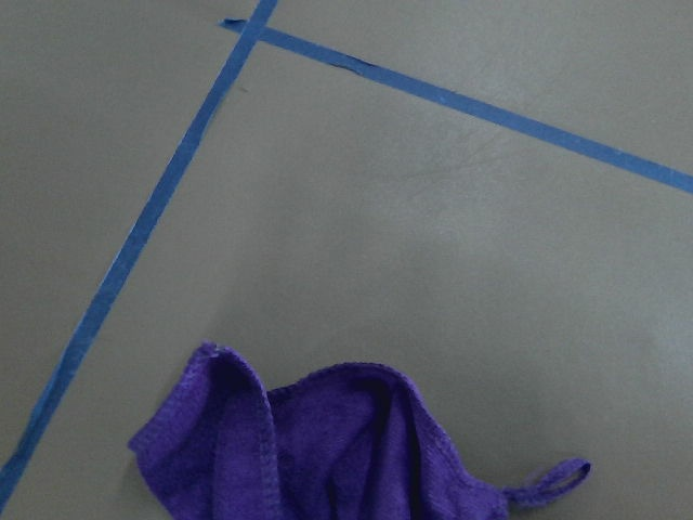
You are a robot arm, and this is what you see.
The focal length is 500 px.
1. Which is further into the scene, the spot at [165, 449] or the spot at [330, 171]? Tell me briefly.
That's the spot at [330, 171].
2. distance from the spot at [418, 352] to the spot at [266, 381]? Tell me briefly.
About 0.07 meters.
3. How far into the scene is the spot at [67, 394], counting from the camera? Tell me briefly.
0.22 meters or so.
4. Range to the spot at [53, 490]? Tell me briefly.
Estimated at 0.21 meters.
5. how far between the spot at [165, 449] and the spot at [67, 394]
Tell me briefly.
That's roughly 0.06 meters.
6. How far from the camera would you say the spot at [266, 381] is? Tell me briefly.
I'd say 0.23 meters.
